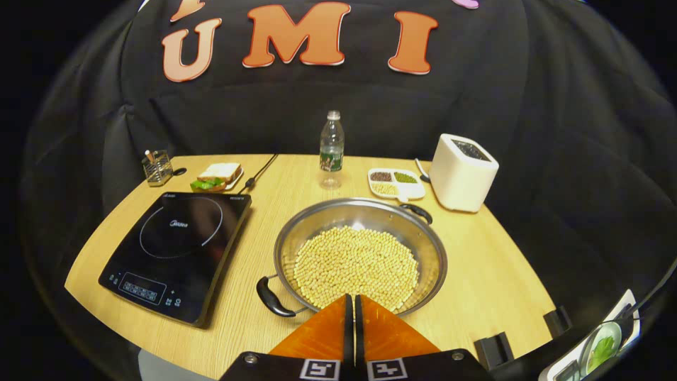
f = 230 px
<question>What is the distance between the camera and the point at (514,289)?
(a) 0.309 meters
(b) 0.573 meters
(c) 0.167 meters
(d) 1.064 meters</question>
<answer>(a)</answer>
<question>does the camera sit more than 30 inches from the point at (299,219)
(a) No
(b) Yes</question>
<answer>(a)</answer>
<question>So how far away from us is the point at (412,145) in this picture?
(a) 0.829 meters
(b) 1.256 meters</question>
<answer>(a)</answer>
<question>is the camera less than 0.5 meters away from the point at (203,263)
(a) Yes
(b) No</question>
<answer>(a)</answer>
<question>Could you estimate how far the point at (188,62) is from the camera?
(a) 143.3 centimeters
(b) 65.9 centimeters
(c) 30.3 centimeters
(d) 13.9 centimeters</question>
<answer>(b)</answer>
